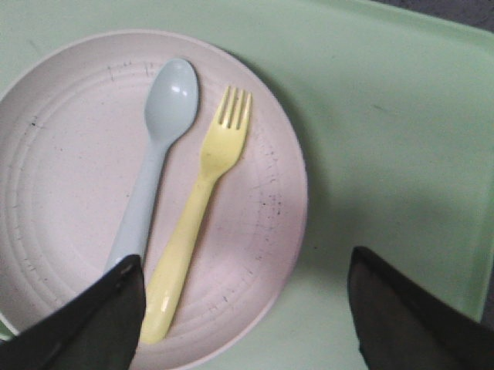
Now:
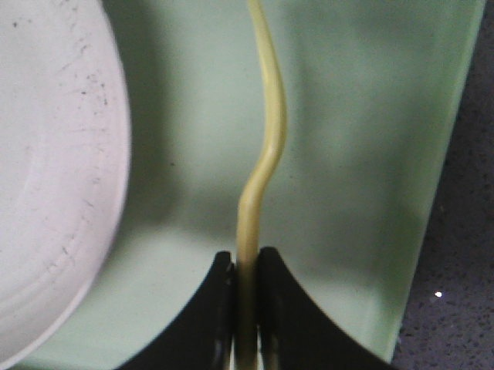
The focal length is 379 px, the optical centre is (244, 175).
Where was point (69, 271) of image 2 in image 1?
[230, 313]
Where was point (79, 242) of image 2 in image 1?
[238, 295]
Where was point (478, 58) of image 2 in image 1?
out of view
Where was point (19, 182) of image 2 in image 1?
[206, 248]
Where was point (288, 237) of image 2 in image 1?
hidden
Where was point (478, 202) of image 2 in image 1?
out of view
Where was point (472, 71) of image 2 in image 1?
out of view
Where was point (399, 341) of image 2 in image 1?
out of view
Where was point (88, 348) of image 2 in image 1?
out of view
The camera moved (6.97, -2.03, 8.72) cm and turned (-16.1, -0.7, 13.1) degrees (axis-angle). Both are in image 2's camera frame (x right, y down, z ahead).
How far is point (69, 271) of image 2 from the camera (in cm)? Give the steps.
Same point in image 1: (230, 313)
Lens distortion: small
Corrected for the turn = (230, 313) rotated by (16.1, 0.7, -13.1) degrees = (253, 201)
Shift in x = 253 - 69 = 184 px
Pixels from centre = 253 - 244 = 9 px
Depth = (focal length · move right - pixels from centre · move ahead) / shift = (379 · 6.97 - 9 · 8.72) / 184 = (2641.63 - 78.48) / 184 = 2563.15 / 184 = 13.9 cm
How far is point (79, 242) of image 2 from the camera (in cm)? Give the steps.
Same point in image 1: (238, 295)
Lens distortion: small
Corrected for the turn = (238, 295) rotated by (16.1, 0.7, -13.1) degrees = (257, 183)
Shift in x = 257 - 79 = 178 px
Pixels from centre = 257 - 244 = 13 px
Depth = (focal length · move right - pixels from centre · move ahead) / shift = (379 · 6.97 - 13 · 8.72) / 178 = (2641.63 - 113.36) / 178 = 2528.27 / 178 = 14.2 cm
